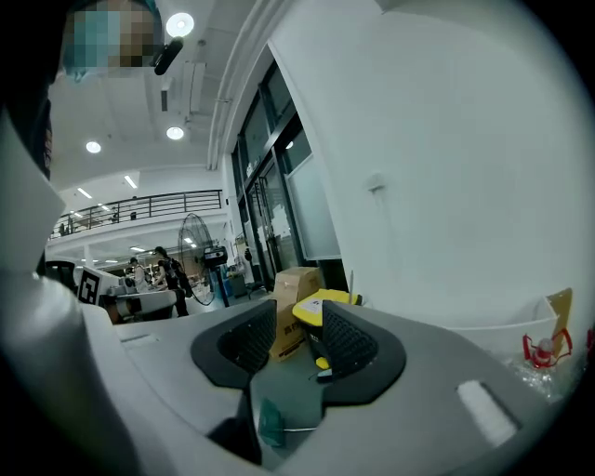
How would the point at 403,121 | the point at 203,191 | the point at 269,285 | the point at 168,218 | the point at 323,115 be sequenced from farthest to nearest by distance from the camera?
the point at 203,191 → the point at 168,218 → the point at 269,285 → the point at 323,115 → the point at 403,121

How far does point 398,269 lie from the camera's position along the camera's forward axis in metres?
0.700

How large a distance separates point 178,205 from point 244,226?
2.652 meters

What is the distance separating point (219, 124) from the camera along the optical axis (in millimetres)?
3116

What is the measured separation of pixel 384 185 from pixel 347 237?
0.414m

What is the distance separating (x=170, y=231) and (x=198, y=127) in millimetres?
3523

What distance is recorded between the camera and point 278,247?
8.206ft

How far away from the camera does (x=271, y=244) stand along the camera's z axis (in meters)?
2.572

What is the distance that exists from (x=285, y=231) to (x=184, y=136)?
4.865 metres

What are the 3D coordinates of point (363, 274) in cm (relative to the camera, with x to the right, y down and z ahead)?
(45.2, 28.0, 88.8)

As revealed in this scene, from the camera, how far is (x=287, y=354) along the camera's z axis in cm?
104.1

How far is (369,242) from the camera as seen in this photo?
32.65 inches

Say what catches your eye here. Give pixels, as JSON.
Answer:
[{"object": "teal pan", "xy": [269, 420]}]

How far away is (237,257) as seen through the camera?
372.1 cm

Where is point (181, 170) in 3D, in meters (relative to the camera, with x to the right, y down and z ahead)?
(-4.337, -2.365, 4.109)

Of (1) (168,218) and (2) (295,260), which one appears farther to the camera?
(1) (168,218)

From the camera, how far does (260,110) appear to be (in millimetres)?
2495

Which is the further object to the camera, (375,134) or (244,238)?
(244,238)
